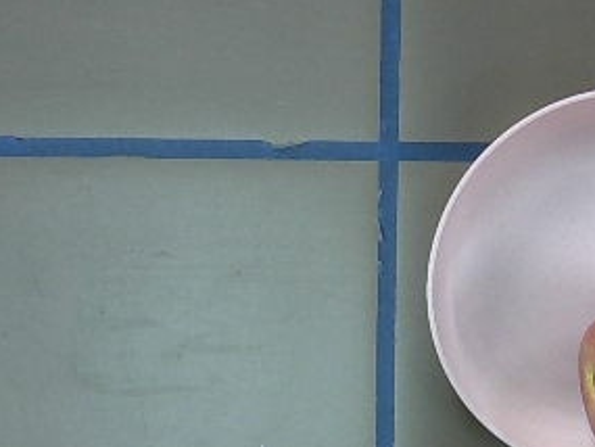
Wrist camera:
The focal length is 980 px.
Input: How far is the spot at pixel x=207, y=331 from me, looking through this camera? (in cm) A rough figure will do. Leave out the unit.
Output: 52
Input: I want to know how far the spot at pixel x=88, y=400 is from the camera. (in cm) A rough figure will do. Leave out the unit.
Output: 53
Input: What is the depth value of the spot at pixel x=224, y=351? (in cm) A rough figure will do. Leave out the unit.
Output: 52
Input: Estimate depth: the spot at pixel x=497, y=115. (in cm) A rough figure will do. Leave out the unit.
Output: 49
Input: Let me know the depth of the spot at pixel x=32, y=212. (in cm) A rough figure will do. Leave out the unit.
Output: 52
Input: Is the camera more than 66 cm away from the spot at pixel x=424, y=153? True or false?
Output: False.
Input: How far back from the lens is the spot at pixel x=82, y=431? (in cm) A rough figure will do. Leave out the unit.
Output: 53
